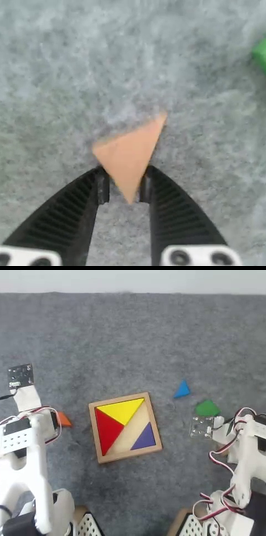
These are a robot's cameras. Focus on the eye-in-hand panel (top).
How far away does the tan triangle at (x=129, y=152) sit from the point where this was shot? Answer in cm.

11.0 cm.

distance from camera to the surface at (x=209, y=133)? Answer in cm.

11.6 cm.

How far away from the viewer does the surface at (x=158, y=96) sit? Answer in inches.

4.2 in.

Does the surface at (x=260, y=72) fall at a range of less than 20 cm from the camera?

Yes.

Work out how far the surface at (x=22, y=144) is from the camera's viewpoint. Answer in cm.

11.4 cm.

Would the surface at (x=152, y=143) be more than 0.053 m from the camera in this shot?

Yes.

